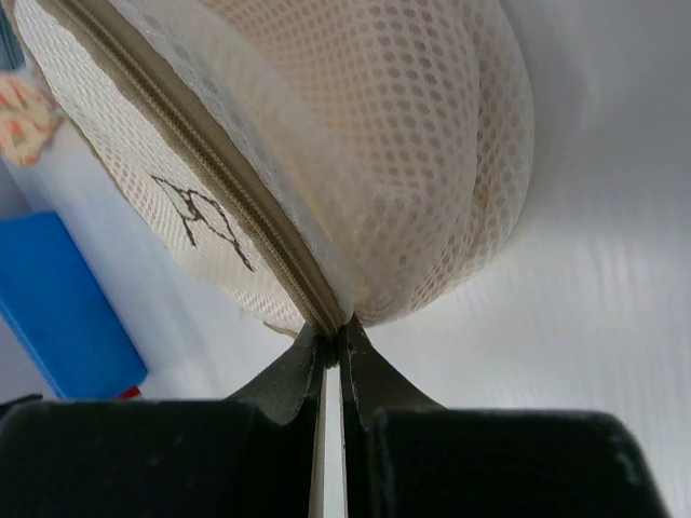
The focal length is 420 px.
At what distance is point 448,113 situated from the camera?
119 millimetres

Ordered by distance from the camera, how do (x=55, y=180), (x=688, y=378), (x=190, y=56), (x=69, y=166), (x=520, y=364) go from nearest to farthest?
(x=190, y=56) < (x=688, y=378) < (x=520, y=364) < (x=69, y=166) < (x=55, y=180)

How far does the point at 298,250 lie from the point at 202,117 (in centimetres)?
3.7

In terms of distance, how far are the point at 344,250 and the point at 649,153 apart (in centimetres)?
9.5

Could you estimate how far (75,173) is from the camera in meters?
0.518

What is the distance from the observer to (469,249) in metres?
0.148

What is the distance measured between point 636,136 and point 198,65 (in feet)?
0.401

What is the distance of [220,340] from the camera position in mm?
434

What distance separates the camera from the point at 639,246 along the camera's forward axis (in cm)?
13.6

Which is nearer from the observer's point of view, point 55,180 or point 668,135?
point 668,135

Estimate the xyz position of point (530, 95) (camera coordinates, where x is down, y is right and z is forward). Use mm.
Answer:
(-54, 59, 135)

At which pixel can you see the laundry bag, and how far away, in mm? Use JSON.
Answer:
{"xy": [410, 151], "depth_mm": 116}

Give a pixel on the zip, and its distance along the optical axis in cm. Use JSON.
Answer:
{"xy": [211, 162], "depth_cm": 9.3}

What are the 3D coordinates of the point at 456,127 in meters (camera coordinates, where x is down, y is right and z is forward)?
(-0.039, 0.032, 0.121)

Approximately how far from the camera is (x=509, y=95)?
0.133 metres

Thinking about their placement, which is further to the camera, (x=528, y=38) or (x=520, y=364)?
(x=520, y=364)

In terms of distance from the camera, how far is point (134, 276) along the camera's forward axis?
21.41 inches

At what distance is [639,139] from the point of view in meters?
0.123

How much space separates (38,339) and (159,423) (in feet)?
2.462
